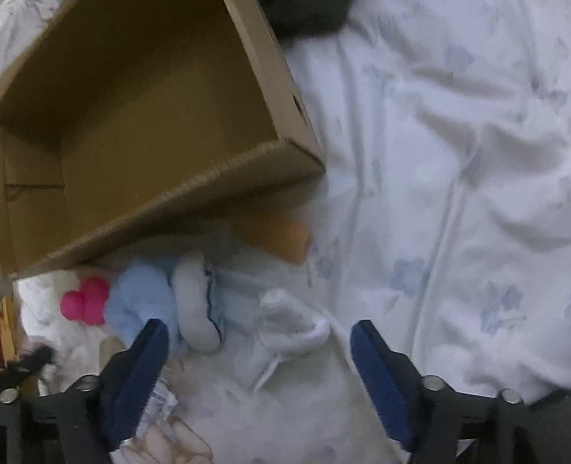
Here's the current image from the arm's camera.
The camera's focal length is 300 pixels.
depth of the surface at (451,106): 157 mm
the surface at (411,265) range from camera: 155 mm
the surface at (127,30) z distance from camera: 182 mm
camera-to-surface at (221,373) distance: 181 mm
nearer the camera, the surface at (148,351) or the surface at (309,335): the surface at (148,351)
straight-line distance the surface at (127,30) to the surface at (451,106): 257 mm
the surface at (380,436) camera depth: 138 mm
